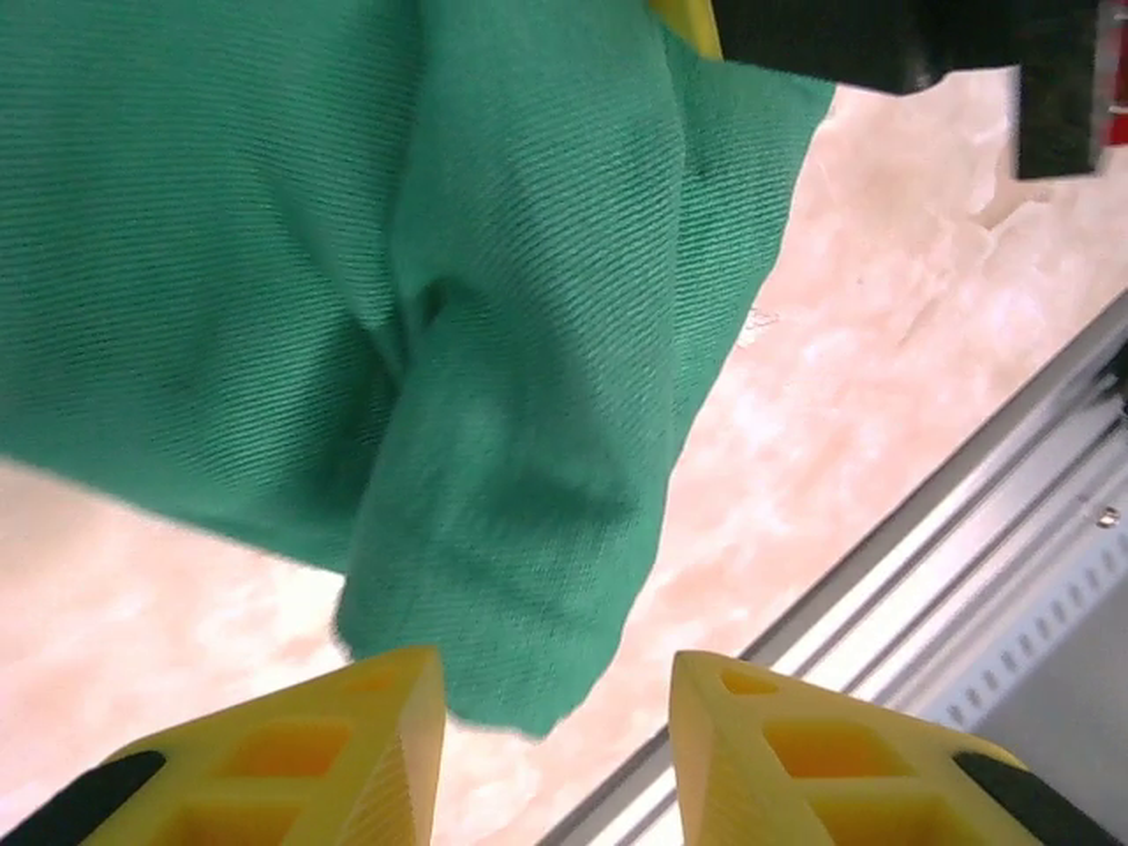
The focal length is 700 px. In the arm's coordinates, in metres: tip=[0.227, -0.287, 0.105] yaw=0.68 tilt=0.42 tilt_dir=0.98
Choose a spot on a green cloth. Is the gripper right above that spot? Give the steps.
Green cloth: pixel (378, 282)
Spot straight below the gripper: (494, 583)
Offset right in the picture: about -0.010 m
Offset up in the picture: about 0.047 m
Picture right, in the arm's axes = (cos(yaw), sin(yaw)) = (cos(0.68), sin(0.68)) = (0.778, 0.629)
Picture up, in the arm's axes = (-sin(yaw), cos(yaw)) = (-0.629, 0.778)
Move = offset right * picture right + offset up * picture up = -0.010 * (0.778, 0.629) + 0.047 * (-0.629, 0.778) = (-0.037, 0.030) m
New position = tip + move = (0.227, -0.287) + (-0.037, 0.030) = (0.190, -0.257) m
Length of the move = sqrt((-0.037)^2 + 0.030^2) = 0.048 m
Lined up (within 0.02 m)? 0.048 >= 0.02, so no
